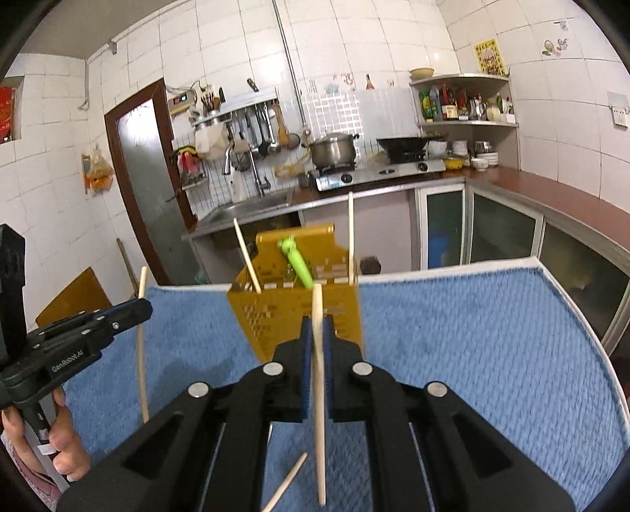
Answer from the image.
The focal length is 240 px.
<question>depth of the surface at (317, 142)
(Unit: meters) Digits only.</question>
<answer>1.168</answer>
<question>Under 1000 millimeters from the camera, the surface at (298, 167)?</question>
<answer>no</answer>
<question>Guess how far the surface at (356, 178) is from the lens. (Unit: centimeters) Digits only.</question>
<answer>112.1</answer>
